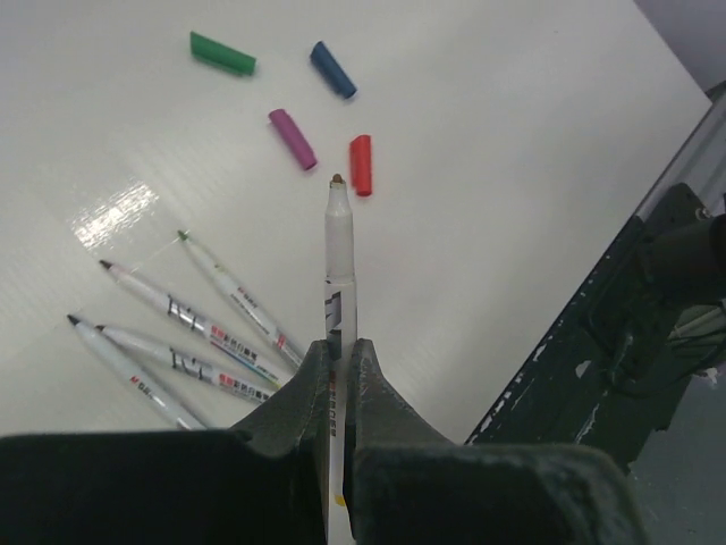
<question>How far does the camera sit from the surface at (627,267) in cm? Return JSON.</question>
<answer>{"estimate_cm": 36.2}</answer>
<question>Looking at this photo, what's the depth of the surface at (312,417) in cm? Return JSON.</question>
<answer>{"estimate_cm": 8.4}</answer>
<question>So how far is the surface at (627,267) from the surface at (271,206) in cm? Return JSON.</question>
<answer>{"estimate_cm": 29.1}</answer>
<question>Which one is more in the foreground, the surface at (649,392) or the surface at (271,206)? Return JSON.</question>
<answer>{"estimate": "surface at (271,206)"}</answer>
